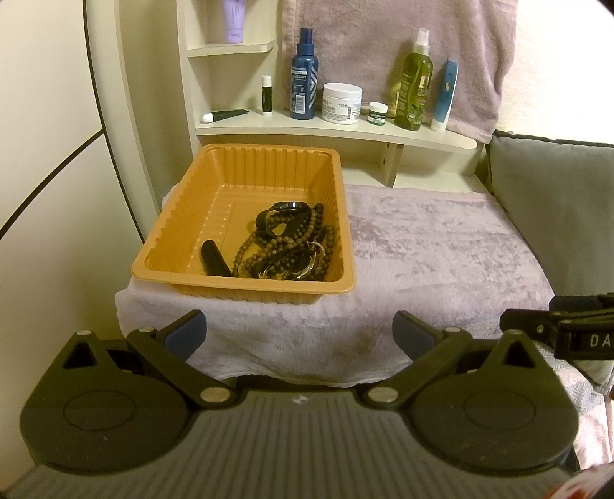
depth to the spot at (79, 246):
0.405 m
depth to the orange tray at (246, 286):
0.238 m
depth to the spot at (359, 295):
0.308 m
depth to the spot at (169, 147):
0.532 m
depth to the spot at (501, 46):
0.328 m
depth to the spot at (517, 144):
0.407 m
